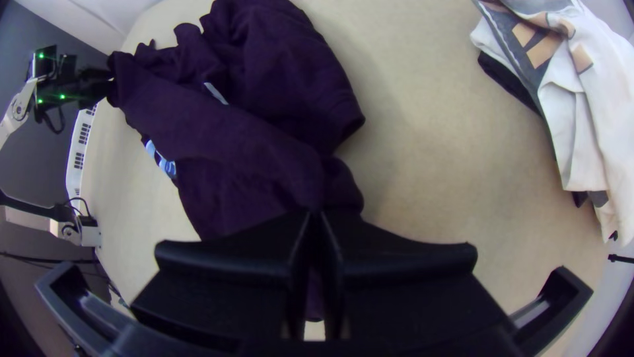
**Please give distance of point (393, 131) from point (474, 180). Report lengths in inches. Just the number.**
3.3

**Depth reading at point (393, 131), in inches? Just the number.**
7.3

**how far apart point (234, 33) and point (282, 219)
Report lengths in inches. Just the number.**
10.1

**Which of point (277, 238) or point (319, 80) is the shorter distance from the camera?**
point (277, 238)

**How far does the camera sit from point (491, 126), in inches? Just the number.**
6.2

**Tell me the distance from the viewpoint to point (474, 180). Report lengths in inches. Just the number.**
6.1

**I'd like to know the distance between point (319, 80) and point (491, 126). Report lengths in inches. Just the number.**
6.2

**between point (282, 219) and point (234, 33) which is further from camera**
point (234, 33)

